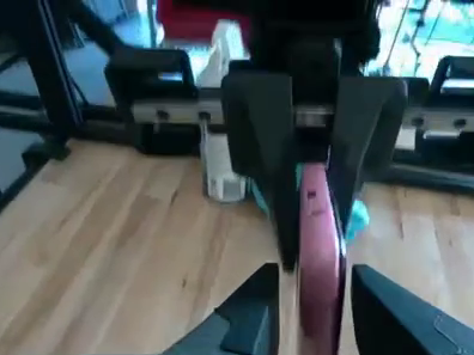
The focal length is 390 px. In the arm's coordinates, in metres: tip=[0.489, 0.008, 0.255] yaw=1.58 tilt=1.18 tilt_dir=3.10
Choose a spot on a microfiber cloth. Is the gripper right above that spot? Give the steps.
Microfiber cloth: pixel (360, 219)
Going straight down, the gripper lands at: (325, 280)
Gap right in the picture ≈ 0.105 m
Gap up in the picture ≈ 0.277 m
Picture right, in the arm's axes = (cos(yaw), sin(yaw)) = (cos(1.58), sin(1.58)) = (-0.009, 1.000)
Picture up, in the arm's axes = (-sin(yaw), cos(yaw)) = (-1.000, -0.009)
Move = gap right × picture right + gap up × picture up = 0.105 × (-0.009, 1.000) + 0.277 × (-1.000, -0.009) = (-0.278, 0.103) m
Target = tip + move = (0.489, 0.008) + (-0.278, 0.103) = (0.211, 0.111) m
Length of the move = √((-0.278)² + 0.103²) = 0.296 m
Lined up (within 0.02 m)? 0.296 ≥ 0.02, so no
